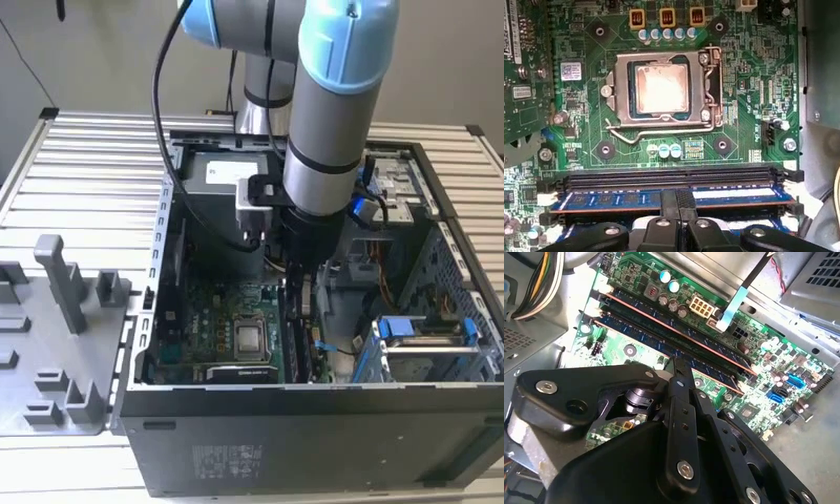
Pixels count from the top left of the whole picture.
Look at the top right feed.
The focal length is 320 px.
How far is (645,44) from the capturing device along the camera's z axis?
197 millimetres

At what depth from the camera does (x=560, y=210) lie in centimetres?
18.2

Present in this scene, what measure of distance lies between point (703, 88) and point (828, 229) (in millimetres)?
136

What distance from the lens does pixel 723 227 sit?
127 millimetres

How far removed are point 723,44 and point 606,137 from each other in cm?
9.5

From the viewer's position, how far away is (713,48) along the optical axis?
196 millimetres

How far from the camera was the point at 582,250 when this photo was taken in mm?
99

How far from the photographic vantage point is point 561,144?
0.667 feet

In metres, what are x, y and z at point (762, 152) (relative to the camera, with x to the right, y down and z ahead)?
(0.058, 0.017, 0.213)

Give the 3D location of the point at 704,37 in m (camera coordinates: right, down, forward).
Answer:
(0.020, -0.056, 0.199)

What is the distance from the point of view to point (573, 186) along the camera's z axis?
0.661ft

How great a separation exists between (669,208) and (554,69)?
115 mm

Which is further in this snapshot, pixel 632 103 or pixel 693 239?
pixel 632 103

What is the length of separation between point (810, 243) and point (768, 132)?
0.334 ft

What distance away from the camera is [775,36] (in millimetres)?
203

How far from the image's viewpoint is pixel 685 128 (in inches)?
8.05

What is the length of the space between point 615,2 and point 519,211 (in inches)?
5.91

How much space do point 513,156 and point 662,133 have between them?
0.299 feet

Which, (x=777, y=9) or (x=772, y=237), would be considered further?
(x=777, y=9)

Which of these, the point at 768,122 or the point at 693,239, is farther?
the point at 768,122

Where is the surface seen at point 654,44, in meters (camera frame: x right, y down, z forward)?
(-0.011, -0.052, 0.198)
